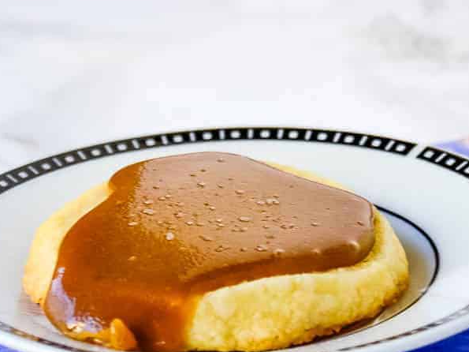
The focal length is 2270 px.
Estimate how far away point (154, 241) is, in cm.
45.6
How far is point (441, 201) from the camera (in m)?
0.494
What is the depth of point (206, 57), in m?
0.706
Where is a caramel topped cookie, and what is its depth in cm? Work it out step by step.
Pixel: (211, 258)
Edge pixels: (26, 265), (404, 254)
Span in the image = sqrt((404 - 26)^2 + (265 - 254)^2) = 378 px
Real span: about 7.5 cm
Distance from the camera = focal length * real span / span in the image = 2270 * 7.5 / 378 = 45.0 cm
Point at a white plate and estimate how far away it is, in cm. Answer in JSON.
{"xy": [390, 173], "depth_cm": 50.9}
